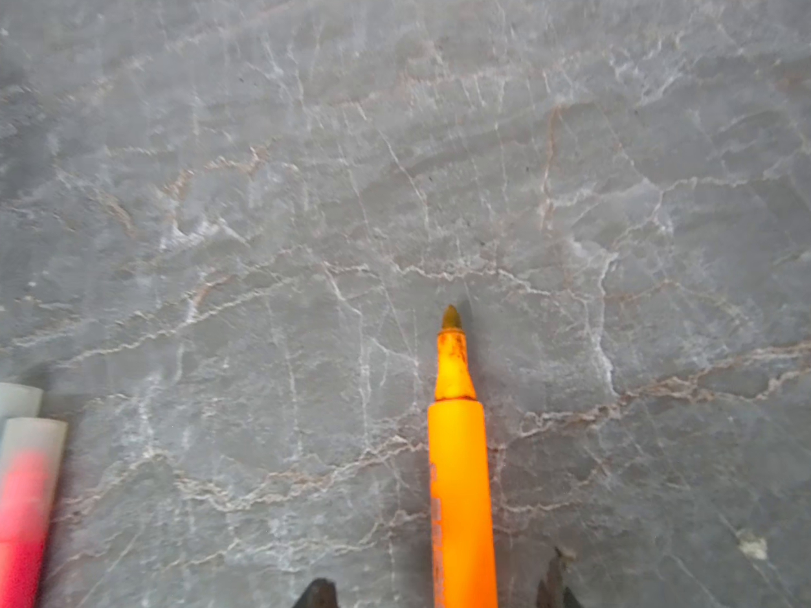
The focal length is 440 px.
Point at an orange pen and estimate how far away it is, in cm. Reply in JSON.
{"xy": [465, 573], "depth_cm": 10.3}
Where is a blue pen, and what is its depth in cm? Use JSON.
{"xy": [8, 400], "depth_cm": 15.2}
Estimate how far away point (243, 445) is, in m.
0.14
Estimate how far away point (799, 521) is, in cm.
10.4
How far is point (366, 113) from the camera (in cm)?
16.2
